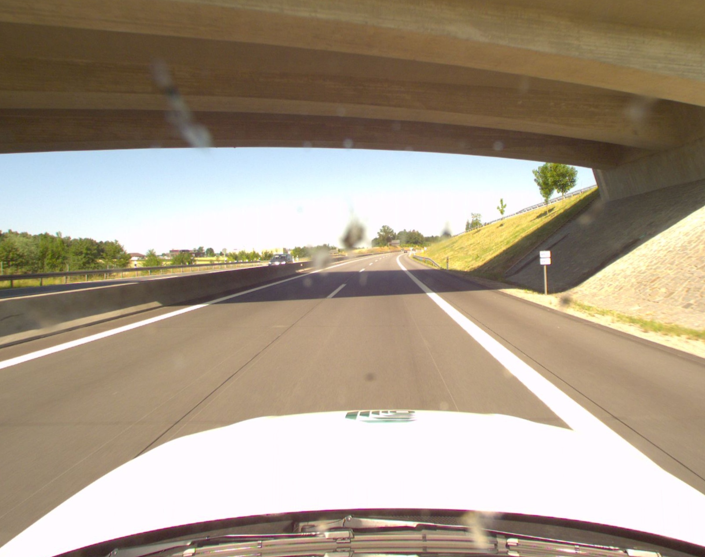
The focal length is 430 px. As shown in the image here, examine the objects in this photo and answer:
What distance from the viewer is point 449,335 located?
7688mm

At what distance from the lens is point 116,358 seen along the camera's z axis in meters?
6.66

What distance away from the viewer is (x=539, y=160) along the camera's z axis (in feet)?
82.8

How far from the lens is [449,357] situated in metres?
6.16

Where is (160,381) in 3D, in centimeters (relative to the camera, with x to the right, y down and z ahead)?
(-227, 119, 532)

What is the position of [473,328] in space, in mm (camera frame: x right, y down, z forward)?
(2474, 977, 8617)

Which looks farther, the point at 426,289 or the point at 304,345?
the point at 426,289

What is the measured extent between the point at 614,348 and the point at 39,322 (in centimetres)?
1019

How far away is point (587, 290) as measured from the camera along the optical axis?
16.7 meters

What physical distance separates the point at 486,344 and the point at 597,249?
55.7ft

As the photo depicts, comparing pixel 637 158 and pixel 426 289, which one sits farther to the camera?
pixel 637 158

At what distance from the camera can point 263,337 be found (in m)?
7.88

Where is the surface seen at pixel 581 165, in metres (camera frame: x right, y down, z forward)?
(14.69, -7.11, 26.16)

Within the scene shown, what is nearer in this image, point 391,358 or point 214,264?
point 391,358

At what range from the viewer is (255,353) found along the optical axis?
6.67 metres

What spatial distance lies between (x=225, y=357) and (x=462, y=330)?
445 cm

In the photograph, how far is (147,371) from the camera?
584cm

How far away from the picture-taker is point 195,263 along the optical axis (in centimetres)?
5279

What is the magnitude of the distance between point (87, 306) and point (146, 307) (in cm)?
217

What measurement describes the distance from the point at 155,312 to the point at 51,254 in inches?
2796

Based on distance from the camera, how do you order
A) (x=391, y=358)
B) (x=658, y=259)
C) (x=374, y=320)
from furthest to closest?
1. (x=658, y=259)
2. (x=374, y=320)
3. (x=391, y=358)

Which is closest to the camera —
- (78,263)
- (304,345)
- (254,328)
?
(304,345)

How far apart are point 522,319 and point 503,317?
442mm
